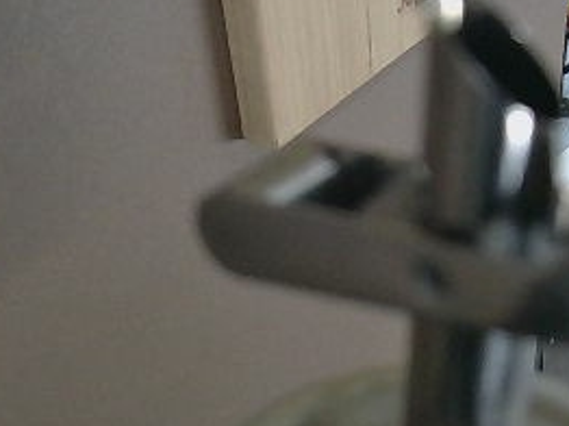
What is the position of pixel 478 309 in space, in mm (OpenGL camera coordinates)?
(26, -13, -130)

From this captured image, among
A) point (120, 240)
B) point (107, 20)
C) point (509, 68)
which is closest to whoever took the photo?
point (509, 68)

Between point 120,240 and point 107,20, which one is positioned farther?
point 120,240

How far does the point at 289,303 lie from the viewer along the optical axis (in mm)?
446

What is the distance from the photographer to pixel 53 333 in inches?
13.02

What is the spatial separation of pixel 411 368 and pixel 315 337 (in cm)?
32.6

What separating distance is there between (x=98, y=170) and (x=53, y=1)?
57 millimetres

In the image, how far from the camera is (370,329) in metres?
0.517

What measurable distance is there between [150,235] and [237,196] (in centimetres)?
20.2

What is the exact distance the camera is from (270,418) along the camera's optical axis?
19.0cm

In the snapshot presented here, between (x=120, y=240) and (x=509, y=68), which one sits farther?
(x=120, y=240)

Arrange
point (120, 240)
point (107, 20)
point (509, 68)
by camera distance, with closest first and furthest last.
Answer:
point (509, 68) → point (107, 20) → point (120, 240)

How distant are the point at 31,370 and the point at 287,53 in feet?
0.464

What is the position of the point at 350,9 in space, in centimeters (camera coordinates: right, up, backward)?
(2.5, 7.7, -38.7)

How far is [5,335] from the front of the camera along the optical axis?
0.314 metres

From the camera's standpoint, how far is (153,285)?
36.5 centimetres

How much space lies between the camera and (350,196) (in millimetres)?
162

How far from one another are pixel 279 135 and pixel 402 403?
223 mm

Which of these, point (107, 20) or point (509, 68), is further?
point (107, 20)

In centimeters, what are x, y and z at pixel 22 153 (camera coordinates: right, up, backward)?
(-7.7, 1.7, -30.0)

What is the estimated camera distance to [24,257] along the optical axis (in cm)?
31.2

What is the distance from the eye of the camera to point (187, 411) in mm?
405

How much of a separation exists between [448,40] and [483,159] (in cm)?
1.6
